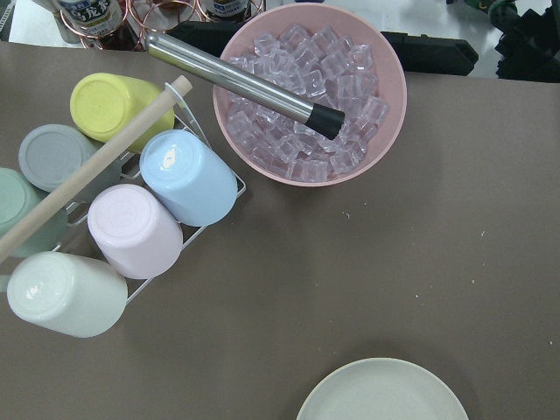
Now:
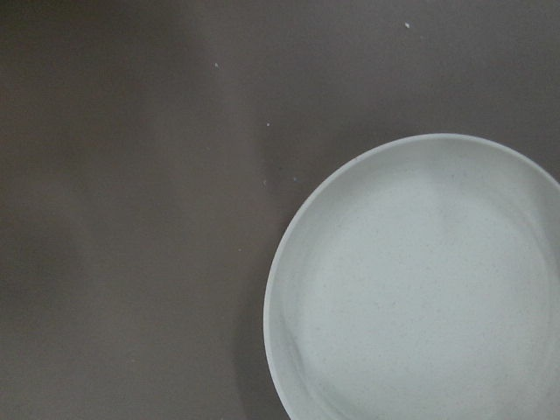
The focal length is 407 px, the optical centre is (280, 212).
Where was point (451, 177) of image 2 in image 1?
[413, 383]
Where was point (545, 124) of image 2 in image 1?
[477, 373]
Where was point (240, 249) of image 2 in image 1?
[295, 377]
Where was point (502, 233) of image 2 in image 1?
out of view
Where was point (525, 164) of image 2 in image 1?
[450, 393]
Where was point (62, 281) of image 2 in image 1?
[211, 359]
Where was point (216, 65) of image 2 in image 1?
[316, 284]
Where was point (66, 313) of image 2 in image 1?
[206, 375]
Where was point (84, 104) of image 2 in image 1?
[252, 282]
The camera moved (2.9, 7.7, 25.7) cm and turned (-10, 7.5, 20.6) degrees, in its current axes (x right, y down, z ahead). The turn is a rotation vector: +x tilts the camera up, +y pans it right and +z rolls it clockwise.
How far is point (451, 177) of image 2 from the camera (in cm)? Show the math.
Same point in image 1: (413, 383)
Lens distortion: small
Without the rotation = (413, 383) rotated by (10, -7.5, -20.6) degrees = (387, 258)
Parallax in y = 258 - 177 = 81 px
Pixels from centre = 258 - 212 = 46 px
Depth = (focal length * move down - pixels from centre * move ahead) / parallax = (407 * 7.7 - 46 * 25.7) / 81 = (3133.9 - 1182.2) / 81 = 1951.7 / 81 = 24.1 cm
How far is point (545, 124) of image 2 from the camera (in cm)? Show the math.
Same point in image 1: (477, 373)
Lens distortion: small
Without the rotation = (477, 373) rotated by (10, -7.5, -20.6) degrees = (437, 228)
Parallax in x = 437 - 545 = -108 px
Pixels from centre = 437 - 280 = 157 px
Depth = (focal length * move right - pixels from centre * move ahead) / parallax = (407 * 2.9 - 157 * 25.7) / (-108) = (1180.3 - 4034.9) / (-108) = -2854.6 / (-108) = 26.4 cm
